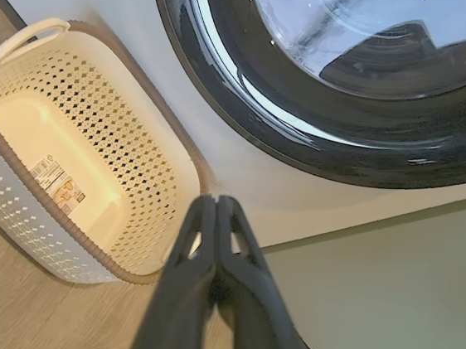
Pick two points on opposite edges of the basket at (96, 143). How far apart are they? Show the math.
Physical size ≈ 25.0 cm
Edges: (7, 233), (153, 87)
Apparent size = √((153 − 7)² + (233 − 87)²) = 206 px
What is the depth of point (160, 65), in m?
0.53
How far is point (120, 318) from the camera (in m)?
0.56
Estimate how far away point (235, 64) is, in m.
0.47
